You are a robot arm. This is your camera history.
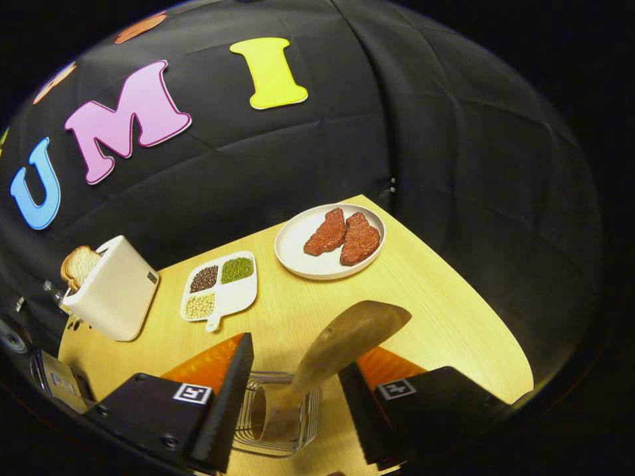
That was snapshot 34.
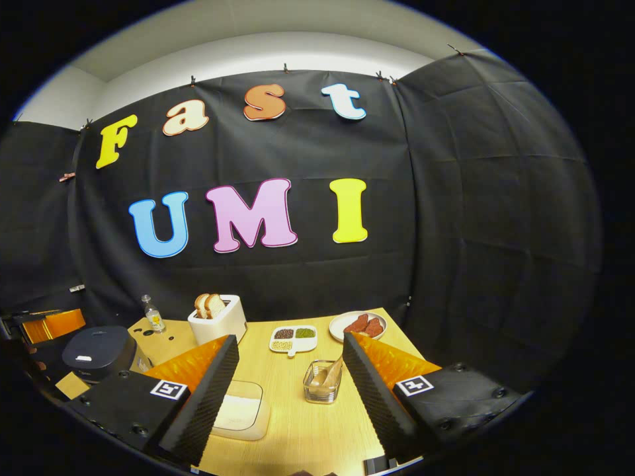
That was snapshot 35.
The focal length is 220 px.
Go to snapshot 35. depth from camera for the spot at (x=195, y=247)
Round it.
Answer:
79 cm
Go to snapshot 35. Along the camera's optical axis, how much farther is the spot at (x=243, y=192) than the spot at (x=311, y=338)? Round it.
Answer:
18 cm
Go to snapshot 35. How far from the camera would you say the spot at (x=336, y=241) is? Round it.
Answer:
93 cm
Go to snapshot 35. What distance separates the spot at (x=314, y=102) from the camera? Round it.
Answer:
86 cm
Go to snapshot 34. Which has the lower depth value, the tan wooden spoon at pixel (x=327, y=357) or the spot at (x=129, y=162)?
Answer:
the tan wooden spoon at pixel (x=327, y=357)
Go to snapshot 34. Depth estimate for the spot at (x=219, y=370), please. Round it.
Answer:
8 cm
